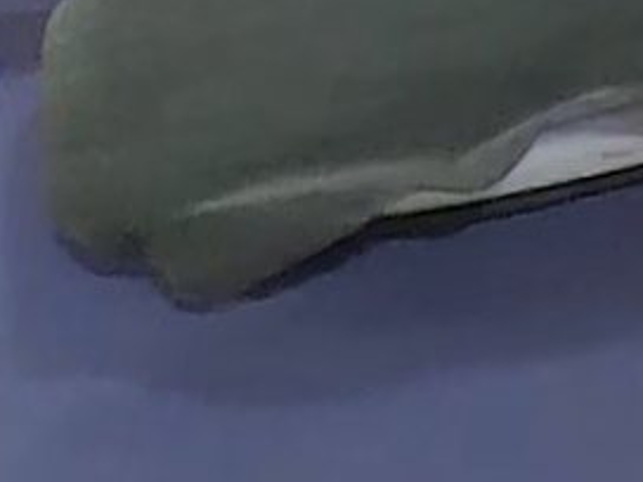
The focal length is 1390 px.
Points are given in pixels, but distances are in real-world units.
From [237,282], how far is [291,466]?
94mm

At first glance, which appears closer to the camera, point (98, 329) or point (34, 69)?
point (98, 329)

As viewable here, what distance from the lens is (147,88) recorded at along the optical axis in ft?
2.279

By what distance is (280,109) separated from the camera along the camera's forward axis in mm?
674

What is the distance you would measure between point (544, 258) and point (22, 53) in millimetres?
305

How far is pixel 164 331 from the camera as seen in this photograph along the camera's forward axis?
0.658m

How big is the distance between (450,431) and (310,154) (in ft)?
0.487

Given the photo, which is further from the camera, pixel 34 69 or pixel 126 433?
pixel 34 69

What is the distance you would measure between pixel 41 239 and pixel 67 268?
2.3 centimetres

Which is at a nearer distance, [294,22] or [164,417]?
[164,417]

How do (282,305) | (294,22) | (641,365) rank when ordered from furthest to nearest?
1. (294,22)
2. (282,305)
3. (641,365)

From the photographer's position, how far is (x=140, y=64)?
707 mm

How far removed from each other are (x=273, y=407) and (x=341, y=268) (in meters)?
0.074

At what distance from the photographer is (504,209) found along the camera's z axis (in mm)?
660

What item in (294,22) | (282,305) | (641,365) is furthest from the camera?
(294,22)

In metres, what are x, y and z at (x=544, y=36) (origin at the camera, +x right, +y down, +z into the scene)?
(0.105, -0.096, 0.650)

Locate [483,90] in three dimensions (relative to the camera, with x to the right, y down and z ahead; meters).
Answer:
(0.076, -0.070, 0.649)

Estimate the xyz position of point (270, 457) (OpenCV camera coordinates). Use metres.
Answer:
(-0.022, 0.094, 0.607)

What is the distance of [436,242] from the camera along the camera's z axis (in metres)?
0.665

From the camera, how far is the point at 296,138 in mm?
661

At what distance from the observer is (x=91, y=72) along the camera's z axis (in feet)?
2.334

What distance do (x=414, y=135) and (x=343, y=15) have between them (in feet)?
0.316

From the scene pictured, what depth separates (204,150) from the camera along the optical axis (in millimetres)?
666
